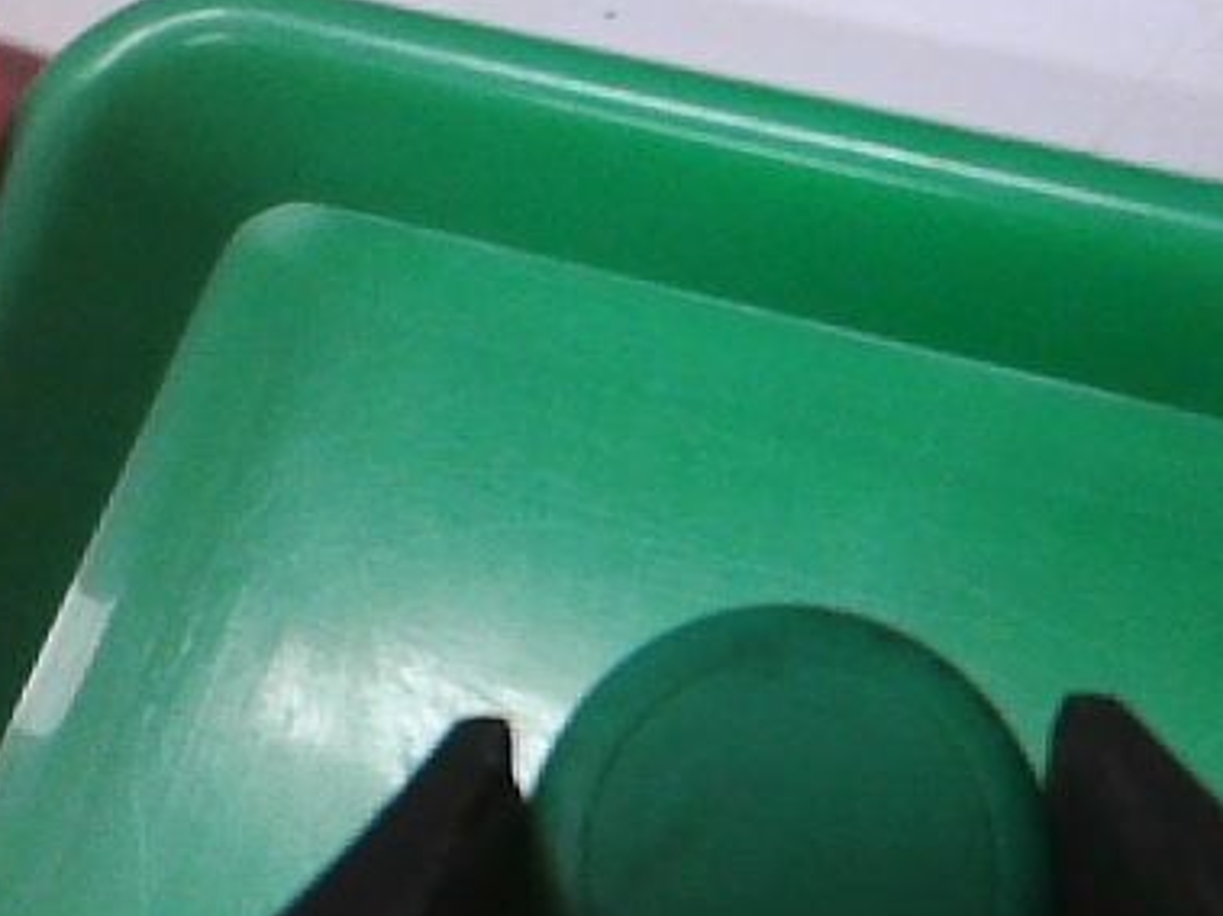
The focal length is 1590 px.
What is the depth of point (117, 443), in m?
0.21
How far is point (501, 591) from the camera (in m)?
0.20
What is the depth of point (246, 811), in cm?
19.7
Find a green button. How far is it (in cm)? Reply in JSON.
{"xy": [795, 846], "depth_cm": 11.1}
